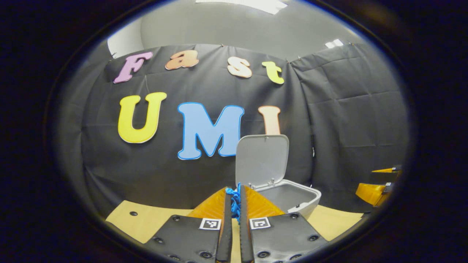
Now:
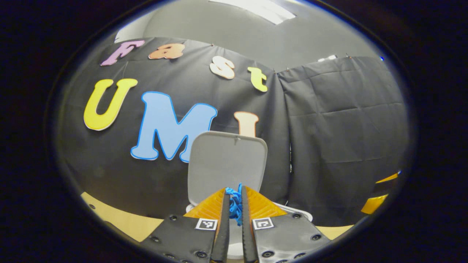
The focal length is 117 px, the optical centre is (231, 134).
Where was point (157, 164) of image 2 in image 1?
[201, 162]
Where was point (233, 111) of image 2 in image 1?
[257, 106]
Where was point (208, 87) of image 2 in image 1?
[231, 89]
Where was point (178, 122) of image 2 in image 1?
[213, 124]
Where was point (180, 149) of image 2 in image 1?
[218, 146]
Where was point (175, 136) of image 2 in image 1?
[213, 136]
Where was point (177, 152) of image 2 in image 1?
[216, 148]
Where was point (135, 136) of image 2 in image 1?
[180, 142]
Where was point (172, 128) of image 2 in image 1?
[209, 130]
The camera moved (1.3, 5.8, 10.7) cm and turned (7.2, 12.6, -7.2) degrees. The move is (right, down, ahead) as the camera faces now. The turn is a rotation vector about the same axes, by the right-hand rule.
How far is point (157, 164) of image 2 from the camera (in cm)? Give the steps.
In image 1: (201, 162)
Lens distortion: too large to triangulate
Estimated depth: about 41.0 cm
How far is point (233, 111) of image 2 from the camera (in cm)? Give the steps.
In image 1: (257, 106)
Lens distortion: too large to triangulate
Estimated depth: about 66.9 cm
